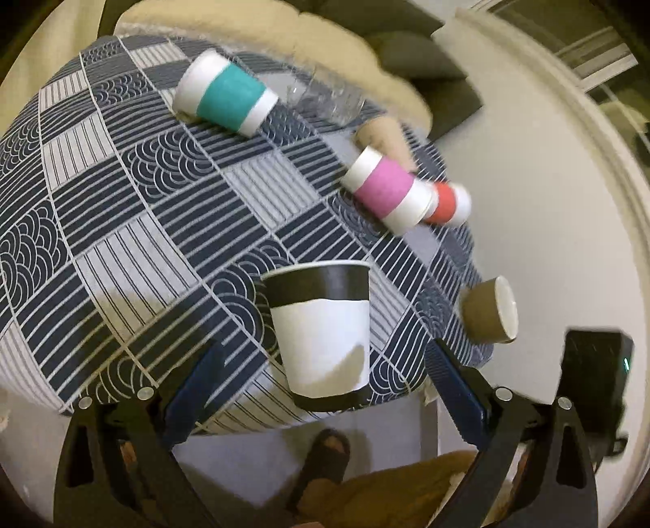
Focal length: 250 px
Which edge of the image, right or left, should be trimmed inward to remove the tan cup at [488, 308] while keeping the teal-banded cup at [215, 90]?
right
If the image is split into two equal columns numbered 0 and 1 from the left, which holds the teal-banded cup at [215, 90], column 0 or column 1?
column 0
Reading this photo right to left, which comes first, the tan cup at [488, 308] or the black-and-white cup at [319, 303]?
the tan cup
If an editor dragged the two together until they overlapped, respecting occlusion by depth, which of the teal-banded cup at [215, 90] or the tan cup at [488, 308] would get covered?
the tan cup
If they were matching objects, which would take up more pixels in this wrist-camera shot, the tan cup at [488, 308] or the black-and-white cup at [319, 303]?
the black-and-white cup
